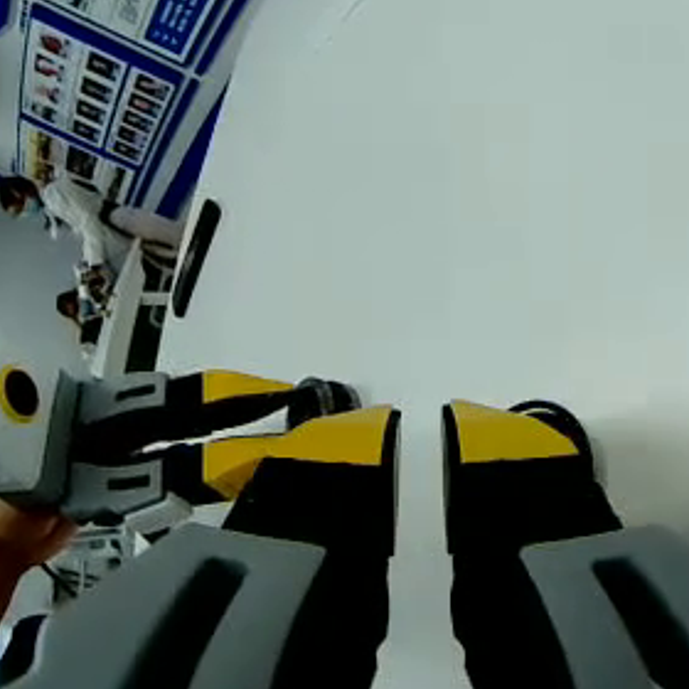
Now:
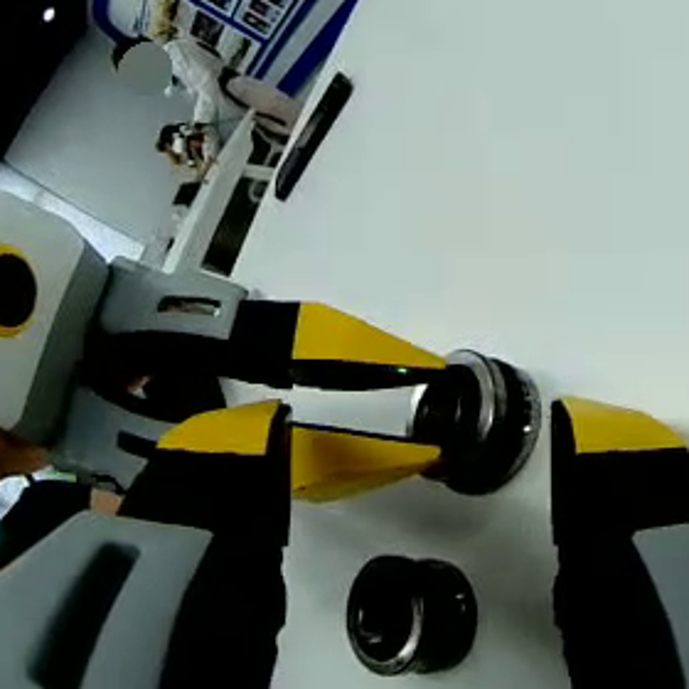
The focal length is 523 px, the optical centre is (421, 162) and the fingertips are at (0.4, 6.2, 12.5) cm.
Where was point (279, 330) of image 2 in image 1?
[195, 391]
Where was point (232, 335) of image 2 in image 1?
[166, 402]
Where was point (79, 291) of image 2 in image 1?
[64, 392]
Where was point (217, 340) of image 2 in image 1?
[159, 407]
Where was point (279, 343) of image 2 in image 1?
[200, 396]
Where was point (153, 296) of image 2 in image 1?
[111, 392]
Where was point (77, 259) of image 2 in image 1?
[58, 370]
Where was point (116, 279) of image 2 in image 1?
[84, 384]
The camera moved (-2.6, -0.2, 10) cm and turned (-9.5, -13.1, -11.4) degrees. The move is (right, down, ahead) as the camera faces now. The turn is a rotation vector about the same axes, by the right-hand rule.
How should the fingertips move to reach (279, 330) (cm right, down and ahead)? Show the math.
Same point in image 1: (195, 391)
Lens distortion: too large to triangulate
Estimated depth: about 15.2 cm
Right of the camera: about -4.4 cm
Down from the camera: about 5.2 cm
From the fingertips = (right, down, depth) - fingertips = (-4.4, 5.2, 15.2) - (0.4, 6.2, 12.5) = (-4.8, -1.0, 2.7) cm
Between the fingers? no
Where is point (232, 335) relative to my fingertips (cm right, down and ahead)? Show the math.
Same point in image 1: (166, 402)
Lens distortion: too large to triangulate
Estimated depth: about 15.2 cm
Right of the camera: about -6.0 cm
Down from the camera: about 5.5 cm
From the fingertips = (right, down, depth) - fingertips = (-6.0, 5.5, 15.2) - (0.4, 6.2, 12.5) = (-6.4, -0.7, 2.7) cm
Between the fingers? no
